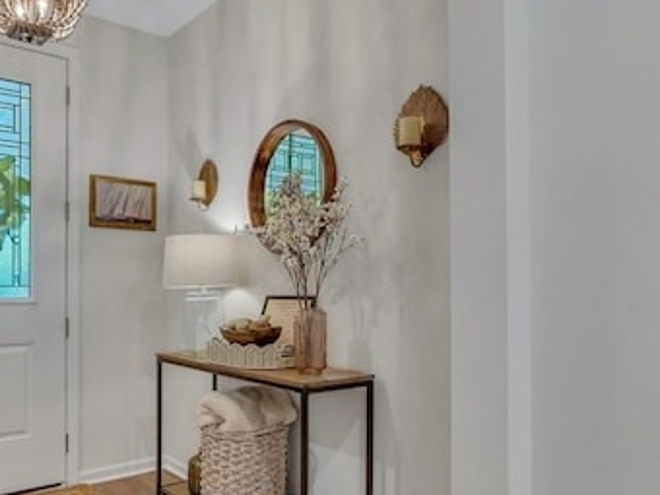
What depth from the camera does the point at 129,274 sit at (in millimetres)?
3571

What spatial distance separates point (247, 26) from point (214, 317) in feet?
5.03

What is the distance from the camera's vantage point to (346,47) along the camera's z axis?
251 centimetres

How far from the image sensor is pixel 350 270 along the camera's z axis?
2414 millimetres

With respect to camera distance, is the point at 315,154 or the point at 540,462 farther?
the point at 315,154

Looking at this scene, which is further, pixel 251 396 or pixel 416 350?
pixel 251 396

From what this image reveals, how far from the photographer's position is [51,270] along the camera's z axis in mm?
3281

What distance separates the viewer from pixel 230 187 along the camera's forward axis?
10.4 feet

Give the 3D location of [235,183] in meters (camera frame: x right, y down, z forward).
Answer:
(-0.49, -0.33, 3.13)

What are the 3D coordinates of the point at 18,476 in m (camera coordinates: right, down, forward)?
(-1.69, 1.24, 3.09)

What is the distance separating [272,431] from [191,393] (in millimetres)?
1030

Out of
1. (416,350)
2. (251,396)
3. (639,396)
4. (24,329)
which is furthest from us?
(24,329)

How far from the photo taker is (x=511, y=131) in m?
1.48

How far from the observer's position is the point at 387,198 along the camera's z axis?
2281 millimetres

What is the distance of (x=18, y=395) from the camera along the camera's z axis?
3135 mm

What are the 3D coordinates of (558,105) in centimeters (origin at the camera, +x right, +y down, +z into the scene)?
(55, -34, 148)

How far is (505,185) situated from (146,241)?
8.86ft

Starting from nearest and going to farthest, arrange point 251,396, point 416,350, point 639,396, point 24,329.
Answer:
point 639,396 → point 416,350 → point 251,396 → point 24,329

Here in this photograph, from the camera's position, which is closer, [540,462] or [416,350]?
[540,462]

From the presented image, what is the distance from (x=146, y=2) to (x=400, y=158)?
2071mm

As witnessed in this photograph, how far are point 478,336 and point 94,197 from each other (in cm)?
267

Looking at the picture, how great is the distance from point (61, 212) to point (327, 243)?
68.6 inches

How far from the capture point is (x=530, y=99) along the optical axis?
1526 mm
